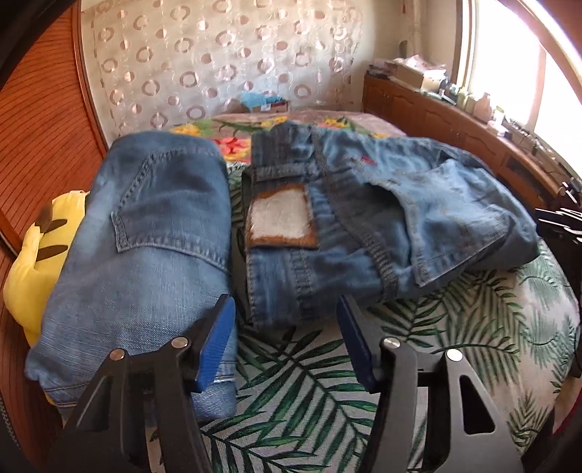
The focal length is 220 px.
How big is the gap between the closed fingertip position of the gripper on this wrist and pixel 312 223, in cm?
6.3

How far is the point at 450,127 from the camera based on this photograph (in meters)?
1.011

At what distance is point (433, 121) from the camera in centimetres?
112.4

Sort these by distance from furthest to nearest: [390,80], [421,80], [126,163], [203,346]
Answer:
1. [390,80]
2. [421,80]
3. [126,163]
4. [203,346]

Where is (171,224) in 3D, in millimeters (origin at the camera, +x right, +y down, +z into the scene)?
(-75, -13, 134)

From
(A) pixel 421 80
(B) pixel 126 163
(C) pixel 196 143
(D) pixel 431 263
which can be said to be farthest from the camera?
(A) pixel 421 80

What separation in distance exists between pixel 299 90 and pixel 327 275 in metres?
1.925

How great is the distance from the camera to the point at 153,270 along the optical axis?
0.104 m

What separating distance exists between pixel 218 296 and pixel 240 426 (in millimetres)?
84

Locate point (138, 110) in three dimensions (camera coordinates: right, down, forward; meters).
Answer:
(-1.173, -1.068, 1.262)

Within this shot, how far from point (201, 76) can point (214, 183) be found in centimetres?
173.1

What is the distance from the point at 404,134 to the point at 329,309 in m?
1.298

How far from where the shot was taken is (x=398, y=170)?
0.727 ft

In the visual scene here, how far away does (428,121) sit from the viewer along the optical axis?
116.2cm

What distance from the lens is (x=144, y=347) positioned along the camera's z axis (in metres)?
0.077

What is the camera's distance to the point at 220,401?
0.298 feet

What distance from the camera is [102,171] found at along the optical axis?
0.540ft

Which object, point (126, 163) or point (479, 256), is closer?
point (479, 256)

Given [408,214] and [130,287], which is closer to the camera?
[130,287]

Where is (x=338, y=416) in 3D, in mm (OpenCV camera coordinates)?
(32, 105, 106)

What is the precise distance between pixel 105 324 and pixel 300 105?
1.997 meters

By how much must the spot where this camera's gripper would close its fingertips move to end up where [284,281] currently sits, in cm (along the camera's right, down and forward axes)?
(-0.1, -1.3, 0.1)

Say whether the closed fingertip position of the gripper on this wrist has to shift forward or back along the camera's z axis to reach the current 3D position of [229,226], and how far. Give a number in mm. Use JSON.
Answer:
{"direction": "forward", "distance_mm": 47}

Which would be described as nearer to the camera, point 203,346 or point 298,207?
point 203,346

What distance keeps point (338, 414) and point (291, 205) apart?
0.156 metres

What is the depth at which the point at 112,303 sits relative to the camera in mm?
84

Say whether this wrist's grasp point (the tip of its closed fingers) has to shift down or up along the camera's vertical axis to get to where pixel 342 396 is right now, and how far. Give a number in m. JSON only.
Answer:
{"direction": "down", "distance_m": 0.060}
